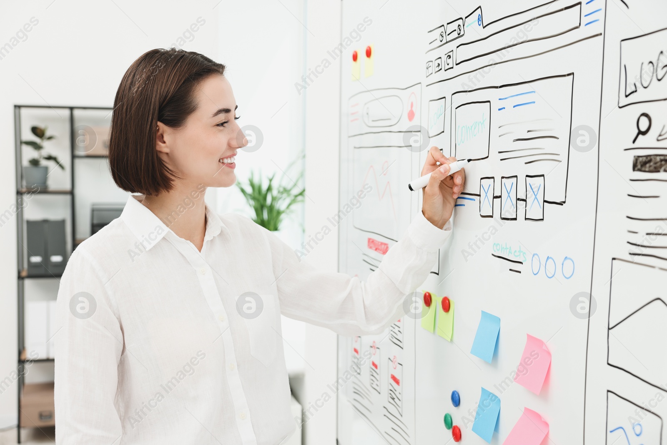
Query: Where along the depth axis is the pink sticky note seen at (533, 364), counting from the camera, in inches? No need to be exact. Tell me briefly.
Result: Looking through the camera, the pink sticky note seen at (533, 364) is about 40 in away.
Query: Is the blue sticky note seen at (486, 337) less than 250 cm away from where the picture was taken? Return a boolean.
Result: true
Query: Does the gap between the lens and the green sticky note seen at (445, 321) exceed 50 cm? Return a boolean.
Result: true
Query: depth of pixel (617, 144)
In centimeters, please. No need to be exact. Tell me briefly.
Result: Pixel (617, 144) has a depth from the camera of 87 cm.
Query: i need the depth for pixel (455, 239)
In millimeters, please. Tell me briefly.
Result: In camera coordinates, pixel (455, 239) has a depth of 1217 mm.
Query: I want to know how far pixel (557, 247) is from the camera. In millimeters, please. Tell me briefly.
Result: The range from the camera to pixel (557, 247) is 965 mm.
